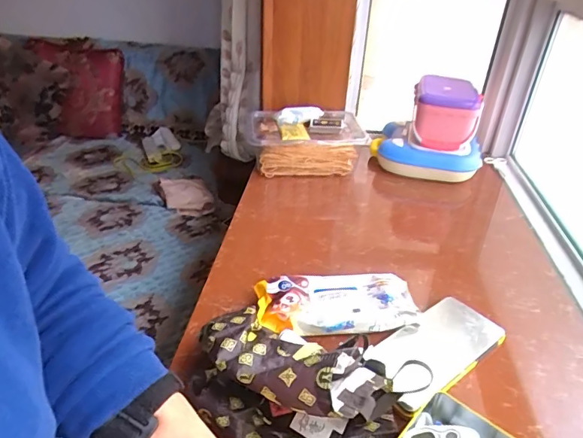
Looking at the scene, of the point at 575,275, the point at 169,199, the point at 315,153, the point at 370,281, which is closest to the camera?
the point at 370,281

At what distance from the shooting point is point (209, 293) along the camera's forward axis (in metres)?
0.869

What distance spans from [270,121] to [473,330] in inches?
33.18

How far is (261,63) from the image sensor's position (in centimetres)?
149.4

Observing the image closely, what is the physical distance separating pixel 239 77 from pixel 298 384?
52.21 inches

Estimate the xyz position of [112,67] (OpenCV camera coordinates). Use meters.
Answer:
(-0.971, -0.820, 2.452)

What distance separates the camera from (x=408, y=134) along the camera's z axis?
133.9cm

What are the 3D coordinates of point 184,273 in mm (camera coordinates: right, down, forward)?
(-368, 187, 1558)

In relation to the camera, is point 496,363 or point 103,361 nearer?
point 103,361

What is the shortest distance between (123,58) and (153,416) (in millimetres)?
2450

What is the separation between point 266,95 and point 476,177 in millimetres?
737

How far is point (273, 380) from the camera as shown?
52.7 cm

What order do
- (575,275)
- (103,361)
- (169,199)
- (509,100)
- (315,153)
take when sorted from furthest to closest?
(169,199) > (509,100) > (315,153) > (575,275) > (103,361)

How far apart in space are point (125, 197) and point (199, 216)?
39.4cm

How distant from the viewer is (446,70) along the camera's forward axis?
1939 mm

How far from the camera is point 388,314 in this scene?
773 millimetres

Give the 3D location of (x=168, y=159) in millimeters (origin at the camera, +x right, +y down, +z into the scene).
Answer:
(-640, -307, 2358)

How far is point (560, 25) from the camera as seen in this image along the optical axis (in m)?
1.189

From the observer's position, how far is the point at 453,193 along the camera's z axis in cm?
128.0

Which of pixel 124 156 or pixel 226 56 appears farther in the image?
pixel 124 156

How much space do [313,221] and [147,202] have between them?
1.012 meters

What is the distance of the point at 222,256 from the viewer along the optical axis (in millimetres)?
967

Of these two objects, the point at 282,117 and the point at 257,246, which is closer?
the point at 257,246
